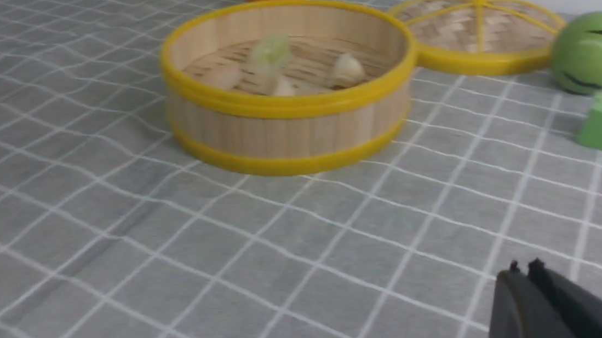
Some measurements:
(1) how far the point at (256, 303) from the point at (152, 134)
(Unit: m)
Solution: 0.214 m
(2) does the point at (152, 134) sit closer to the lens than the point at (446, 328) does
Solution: no
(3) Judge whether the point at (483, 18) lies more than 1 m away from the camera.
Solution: no
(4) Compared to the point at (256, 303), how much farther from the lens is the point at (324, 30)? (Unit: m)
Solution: 0.237 m
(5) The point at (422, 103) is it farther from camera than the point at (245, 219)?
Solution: yes
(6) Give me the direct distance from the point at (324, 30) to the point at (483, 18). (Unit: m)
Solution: 0.187 m
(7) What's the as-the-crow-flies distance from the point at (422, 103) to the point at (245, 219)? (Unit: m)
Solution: 0.228 m
